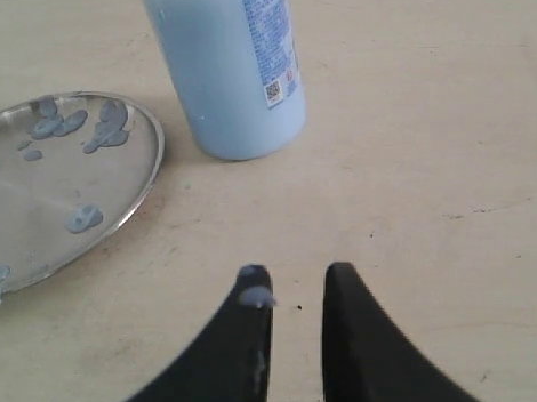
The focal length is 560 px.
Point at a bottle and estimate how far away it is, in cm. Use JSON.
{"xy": [229, 62], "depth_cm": 33.8}
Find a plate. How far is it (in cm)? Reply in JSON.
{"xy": [5, 199], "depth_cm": 39.2}
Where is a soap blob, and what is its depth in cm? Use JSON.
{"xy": [256, 297], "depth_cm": 9.9}
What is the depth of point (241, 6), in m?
0.319
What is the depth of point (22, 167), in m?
0.416
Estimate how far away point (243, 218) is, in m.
0.345
